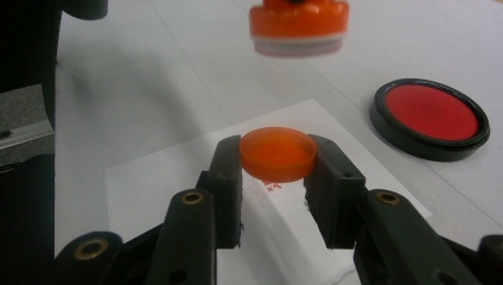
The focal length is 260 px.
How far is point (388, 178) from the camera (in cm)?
14.8
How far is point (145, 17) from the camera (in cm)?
28.3
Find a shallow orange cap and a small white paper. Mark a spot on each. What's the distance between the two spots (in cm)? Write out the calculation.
Shallow orange cap: pixel (277, 149), depth ~ 8.0 cm
Small white paper: pixel (281, 257), depth ~ 11.9 cm
Difference across the image ~ 5.1 cm
Depth difference = 11.9 - 8.0 = 3.9 cm
Straight-line distance = sqrt(difference across the image**2 + depth difference**2) = sqrt(5.1**2 + 3.9**2) = 6.4 cm
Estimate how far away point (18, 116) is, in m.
1.127
